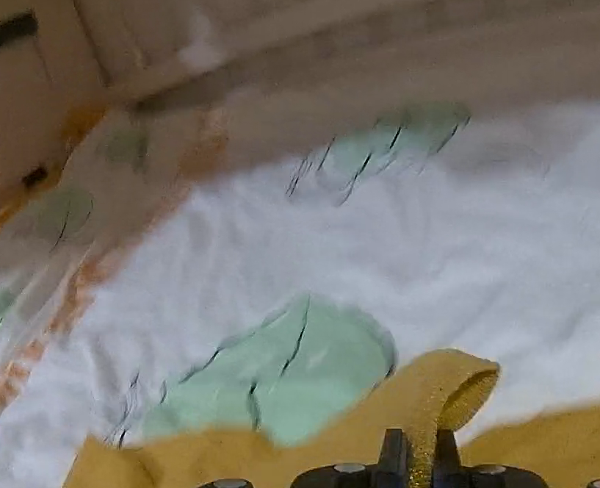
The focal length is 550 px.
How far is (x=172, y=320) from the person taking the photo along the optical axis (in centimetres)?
56.1

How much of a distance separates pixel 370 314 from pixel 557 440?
0.658 feet

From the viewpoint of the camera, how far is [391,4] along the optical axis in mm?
971

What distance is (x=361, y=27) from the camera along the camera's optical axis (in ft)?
3.455

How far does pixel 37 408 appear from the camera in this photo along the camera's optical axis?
0.516 m

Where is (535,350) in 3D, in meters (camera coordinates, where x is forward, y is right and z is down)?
(0.294, 0.136, 0.061)

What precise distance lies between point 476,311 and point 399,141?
1.368 ft

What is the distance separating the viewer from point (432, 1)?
965 mm

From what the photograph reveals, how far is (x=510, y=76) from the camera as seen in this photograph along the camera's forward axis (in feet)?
2.553

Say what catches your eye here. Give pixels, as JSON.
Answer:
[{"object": "sleeve cuff", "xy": [458, 395]}]

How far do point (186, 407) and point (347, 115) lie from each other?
0.638 m

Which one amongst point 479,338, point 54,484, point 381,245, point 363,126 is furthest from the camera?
point 363,126

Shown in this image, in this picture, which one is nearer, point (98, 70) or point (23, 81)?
point (23, 81)

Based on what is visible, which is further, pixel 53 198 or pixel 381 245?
pixel 53 198

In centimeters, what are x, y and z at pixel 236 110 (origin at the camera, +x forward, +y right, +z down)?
(110.1, -13.6, -27.2)

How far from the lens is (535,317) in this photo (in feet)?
1.052

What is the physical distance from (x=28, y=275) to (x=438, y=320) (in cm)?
70.6

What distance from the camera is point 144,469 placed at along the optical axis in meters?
0.361
